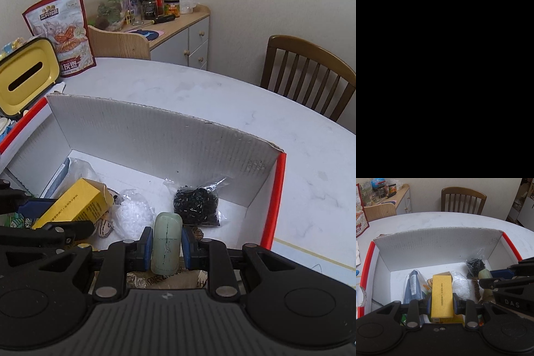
In the actual world, the white table @ (223, 93) is how far from the surface at (22, 102)? Answer in a sentence.
It's about 43.3 cm.
In this photo, does the surface at (154, 170) lie less than 10 cm from the point the shot was taken from?
no
If you measured from the camera, how much farther would the white table @ (223, 93) be than the yellow carton @ (78, 204)? Tell me briefly.
Roughly 20.7 cm.
distance camera the pale green oblong block @ (166, 243)
Tell me briefly.
Approximately 13.0 cm.
